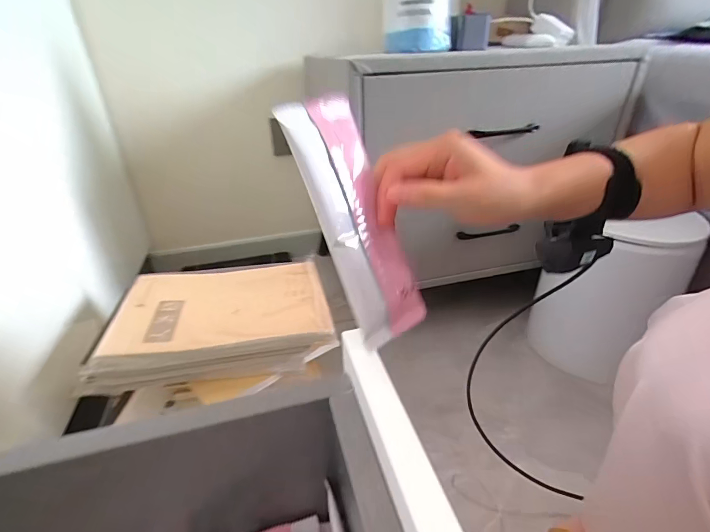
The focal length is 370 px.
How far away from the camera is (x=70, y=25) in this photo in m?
0.578

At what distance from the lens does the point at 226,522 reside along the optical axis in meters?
0.295

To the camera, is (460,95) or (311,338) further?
(460,95)

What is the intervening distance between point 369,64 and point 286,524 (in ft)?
1.571

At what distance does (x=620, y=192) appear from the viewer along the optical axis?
29.5 centimetres

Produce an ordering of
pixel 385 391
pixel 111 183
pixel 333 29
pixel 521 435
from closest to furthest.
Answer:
pixel 385 391
pixel 521 435
pixel 333 29
pixel 111 183

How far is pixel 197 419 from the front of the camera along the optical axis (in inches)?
9.30

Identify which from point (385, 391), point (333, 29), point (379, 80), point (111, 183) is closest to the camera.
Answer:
point (385, 391)

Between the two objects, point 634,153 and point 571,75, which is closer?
point 634,153

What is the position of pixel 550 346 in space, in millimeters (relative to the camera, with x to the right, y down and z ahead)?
(346, 143, 661)

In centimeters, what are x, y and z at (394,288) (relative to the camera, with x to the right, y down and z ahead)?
(2.7, 1.6, 26.0)

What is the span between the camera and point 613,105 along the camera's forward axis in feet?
1.848

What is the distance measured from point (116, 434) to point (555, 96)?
2.085 feet

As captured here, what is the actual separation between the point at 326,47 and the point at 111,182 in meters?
0.529

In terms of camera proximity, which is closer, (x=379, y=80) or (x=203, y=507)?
(x=203, y=507)

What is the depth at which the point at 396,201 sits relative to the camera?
0.251 m

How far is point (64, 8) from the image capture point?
565mm

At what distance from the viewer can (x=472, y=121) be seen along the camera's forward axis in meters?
0.565

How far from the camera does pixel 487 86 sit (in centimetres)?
50.8

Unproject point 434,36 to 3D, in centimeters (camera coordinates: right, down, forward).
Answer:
(10.2, -29.4, 47.8)

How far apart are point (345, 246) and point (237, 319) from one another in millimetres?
271

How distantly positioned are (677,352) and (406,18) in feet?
1.502

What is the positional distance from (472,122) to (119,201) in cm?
75.8
